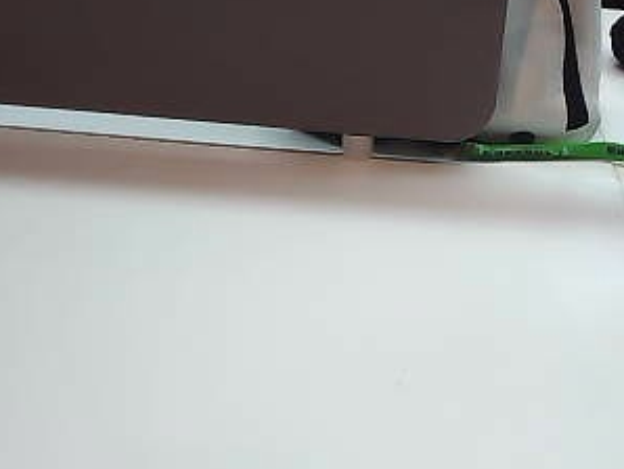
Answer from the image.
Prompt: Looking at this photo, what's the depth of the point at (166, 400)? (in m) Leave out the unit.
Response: 0.430

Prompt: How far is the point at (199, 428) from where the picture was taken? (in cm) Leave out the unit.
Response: 41.0

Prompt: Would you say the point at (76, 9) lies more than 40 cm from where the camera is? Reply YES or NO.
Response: YES

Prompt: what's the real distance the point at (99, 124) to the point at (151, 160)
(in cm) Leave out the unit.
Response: 9.1

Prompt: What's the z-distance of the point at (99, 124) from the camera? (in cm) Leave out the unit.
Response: 78.5

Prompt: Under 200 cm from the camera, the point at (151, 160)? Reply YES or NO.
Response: YES

